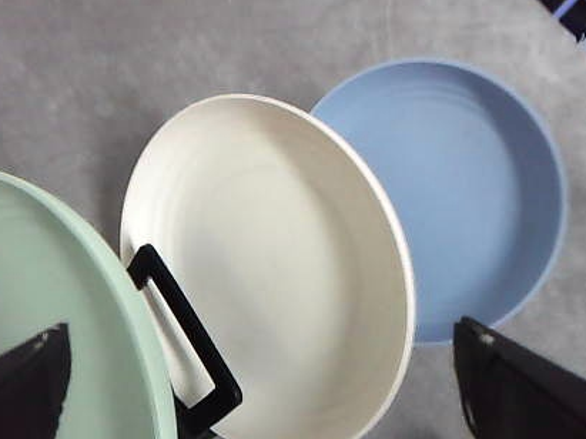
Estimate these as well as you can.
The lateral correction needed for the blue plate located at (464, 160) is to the right.
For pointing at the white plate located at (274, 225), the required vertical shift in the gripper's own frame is down.
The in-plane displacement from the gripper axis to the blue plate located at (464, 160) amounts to 14 cm to the right and 5 cm down.
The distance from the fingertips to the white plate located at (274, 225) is 23 cm.
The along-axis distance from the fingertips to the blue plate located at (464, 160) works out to 32 cm.
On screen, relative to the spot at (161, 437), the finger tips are higher.
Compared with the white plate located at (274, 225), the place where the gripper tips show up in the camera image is lower.
